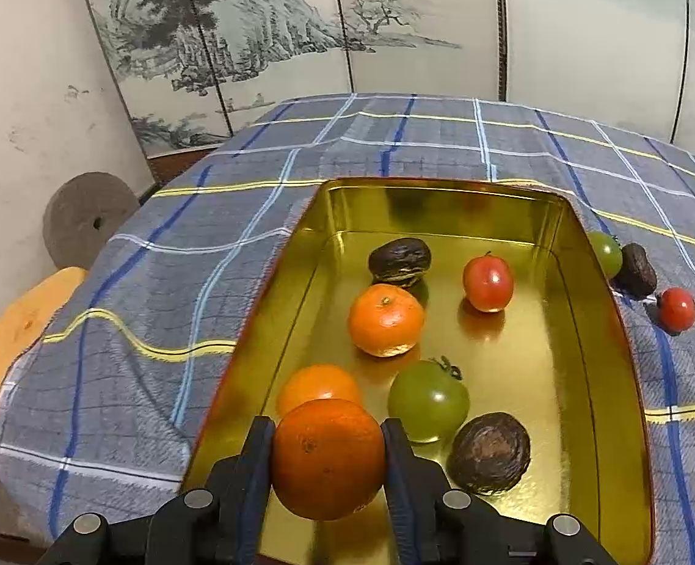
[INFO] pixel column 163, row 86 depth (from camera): 122.0 centimeters
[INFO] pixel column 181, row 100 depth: 126.0 centimeters
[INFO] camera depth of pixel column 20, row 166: 96.3 centimeters
